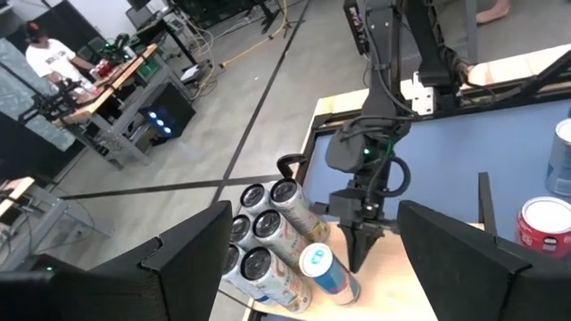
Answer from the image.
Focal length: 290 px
Input: What's the range from the camera to the red can located at <544, 217>?
(1) 36.9 cm (2) 22.4 cm (3) 13.6 cm
Output: (1)
Input: Could you tell me how far to the left or right the red can located at <544, 217> is from the fingers?
(1) right by 32.1 cm (2) left by 32.1 cm
Output: (1)
Input: In the wrist-mounted camera's frame, is an up or a down shift needed to point at the red can located at <544, 217>?
(1) down (2) up
Output: (1)
